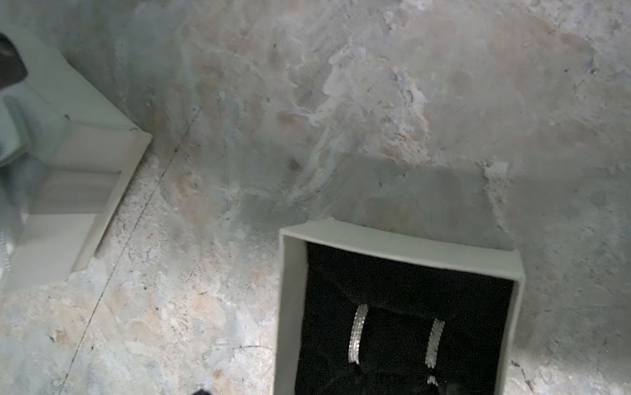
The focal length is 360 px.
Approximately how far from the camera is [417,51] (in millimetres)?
128

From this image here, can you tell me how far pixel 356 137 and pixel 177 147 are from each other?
0.277 feet

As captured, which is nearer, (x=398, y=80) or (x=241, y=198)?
(x=398, y=80)

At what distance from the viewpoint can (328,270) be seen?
0.14 m

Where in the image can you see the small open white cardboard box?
(400,248)

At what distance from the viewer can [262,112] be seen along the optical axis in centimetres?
15.8

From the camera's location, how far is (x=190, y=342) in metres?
0.18

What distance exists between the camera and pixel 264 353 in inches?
6.38

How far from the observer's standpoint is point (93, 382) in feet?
0.68

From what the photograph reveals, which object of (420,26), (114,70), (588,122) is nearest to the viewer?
(588,122)

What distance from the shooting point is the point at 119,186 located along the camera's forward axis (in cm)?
18.2

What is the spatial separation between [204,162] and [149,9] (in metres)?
0.07

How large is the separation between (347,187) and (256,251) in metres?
0.05

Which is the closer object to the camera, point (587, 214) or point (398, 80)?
point (587, 214)

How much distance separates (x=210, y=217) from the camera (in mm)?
172

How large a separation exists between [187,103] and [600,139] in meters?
0.17

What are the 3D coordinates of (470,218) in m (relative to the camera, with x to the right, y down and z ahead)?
(0.055, 0.007, 0.121)

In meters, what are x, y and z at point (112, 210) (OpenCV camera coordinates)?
(-0.087, 0.006, 0.188)
